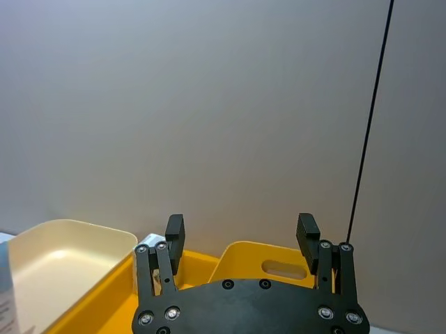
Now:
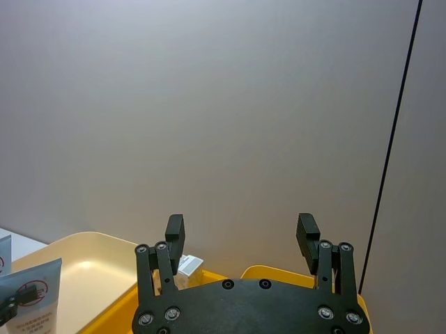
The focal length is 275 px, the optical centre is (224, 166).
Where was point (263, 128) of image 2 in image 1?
[238, 95]
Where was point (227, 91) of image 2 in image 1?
[196, 56]
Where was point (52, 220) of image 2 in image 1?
[19, 210]
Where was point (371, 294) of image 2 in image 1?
[355, 261]
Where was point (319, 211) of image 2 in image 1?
[301, 181]
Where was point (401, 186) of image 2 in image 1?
[384, 150]
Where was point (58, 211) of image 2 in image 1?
[25, 200]
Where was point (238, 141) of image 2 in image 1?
[212, 111]
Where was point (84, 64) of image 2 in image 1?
[33, 32]
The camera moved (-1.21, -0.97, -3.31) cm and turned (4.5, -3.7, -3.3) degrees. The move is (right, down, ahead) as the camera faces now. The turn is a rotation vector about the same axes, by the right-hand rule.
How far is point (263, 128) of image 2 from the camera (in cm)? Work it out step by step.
Same point in image 1: (238, 95)
Lens distortion: small
Without the rotation = (238, 95) rotated by (-4.5, 3.7, 3.3) degrees = (259, 119)
Parallax in y = 119 - 128 = -9 px, too small to triangulate
Estimated depth: about 47.6 cm
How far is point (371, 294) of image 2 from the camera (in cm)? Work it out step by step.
Same point in image 1: (355, 261)
Lens distortion: small
Without the rotation = (355, 261) rotated by (-4.5, 3.7, 3.3) degrees = (376, 298)
Parallax in x = 376 - 371 = 5 px, too small to triangulate
Estimated depth: about 45.8 cm
